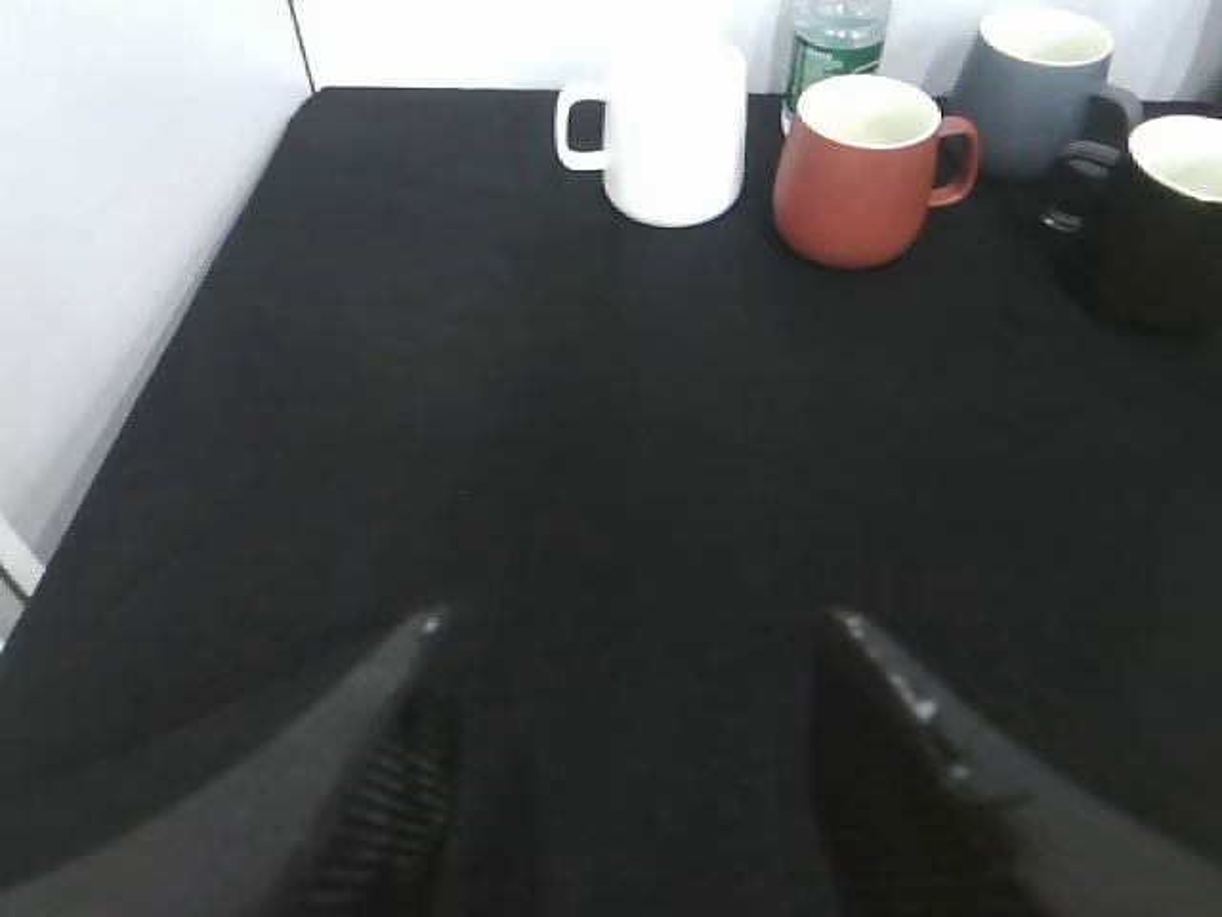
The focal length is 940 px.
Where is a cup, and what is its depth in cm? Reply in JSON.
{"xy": [854, 199], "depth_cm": 51.1}
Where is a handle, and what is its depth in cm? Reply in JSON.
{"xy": [587, 90], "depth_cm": 55.4}
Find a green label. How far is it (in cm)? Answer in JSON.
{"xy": [812, 62], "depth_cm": 58.4}
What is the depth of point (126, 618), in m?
0.389
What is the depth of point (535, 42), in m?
0.667
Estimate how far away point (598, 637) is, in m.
0.381
